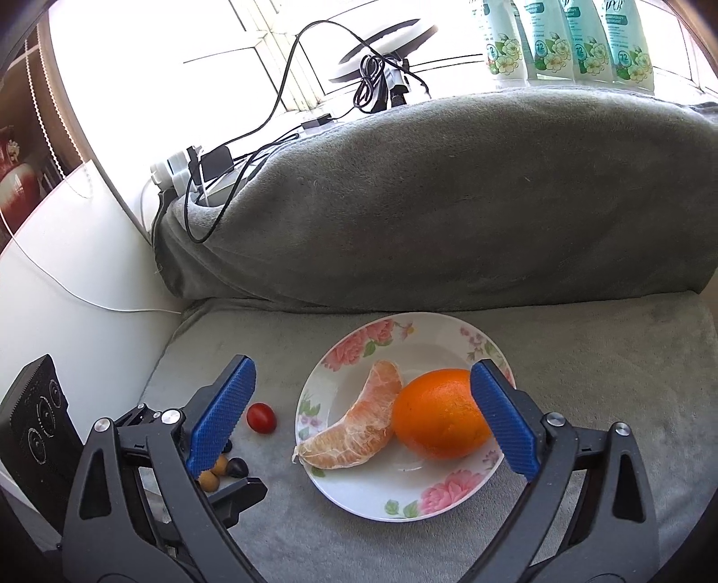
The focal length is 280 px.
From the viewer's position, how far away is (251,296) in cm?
40.6

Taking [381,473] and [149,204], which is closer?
[381,473]

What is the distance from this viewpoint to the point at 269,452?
229 mm

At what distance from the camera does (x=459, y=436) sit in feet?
0.44

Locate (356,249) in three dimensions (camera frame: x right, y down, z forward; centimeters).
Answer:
(-0.4, -2.9, 23.7)

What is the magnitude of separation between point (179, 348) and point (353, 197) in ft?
1.40

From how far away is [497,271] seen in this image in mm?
224

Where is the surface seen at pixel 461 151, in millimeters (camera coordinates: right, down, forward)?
(65, -85, 156)

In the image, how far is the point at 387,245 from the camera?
22.9 centimetres

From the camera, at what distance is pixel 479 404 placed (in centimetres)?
9.7

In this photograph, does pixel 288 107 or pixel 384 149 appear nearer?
pixel 384 149

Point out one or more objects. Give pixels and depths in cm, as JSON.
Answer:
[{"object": "flowered plate", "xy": [359, 493], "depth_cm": 15.8}]

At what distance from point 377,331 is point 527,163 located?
19.1 centimetres

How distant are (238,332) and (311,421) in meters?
0.22

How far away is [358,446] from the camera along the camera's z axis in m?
0.18

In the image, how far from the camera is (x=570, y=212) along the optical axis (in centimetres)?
15.4

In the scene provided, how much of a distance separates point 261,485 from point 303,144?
9.03 inches
